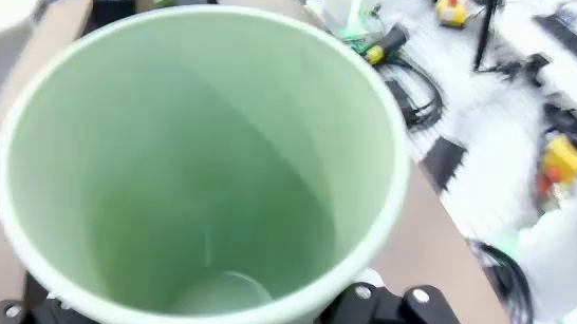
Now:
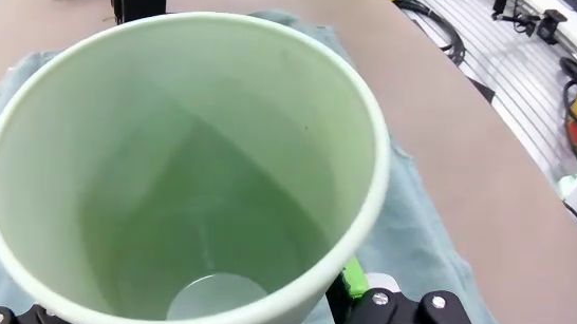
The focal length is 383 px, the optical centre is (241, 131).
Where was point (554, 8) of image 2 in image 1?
[538, 52]
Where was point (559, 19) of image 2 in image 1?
[542, 63]
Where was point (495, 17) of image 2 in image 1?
[476, 70]
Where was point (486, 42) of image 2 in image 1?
[466, 95]
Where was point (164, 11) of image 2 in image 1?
hidden
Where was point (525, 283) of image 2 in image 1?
out of view
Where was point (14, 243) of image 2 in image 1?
on the gripper
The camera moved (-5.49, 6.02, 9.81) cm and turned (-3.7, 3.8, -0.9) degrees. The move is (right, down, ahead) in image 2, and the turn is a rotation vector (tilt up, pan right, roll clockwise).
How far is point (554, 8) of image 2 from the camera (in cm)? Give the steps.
Same point in image 1: (538, 52)
Lens distortion: too large to triangulate
Estimated depth ≈ 66.3 cm
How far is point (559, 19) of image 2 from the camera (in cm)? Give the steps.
Same point in image 1: (542, 63)
Lens distortion: too large to triangulate
Estimated depth ≈ 62.0 cm
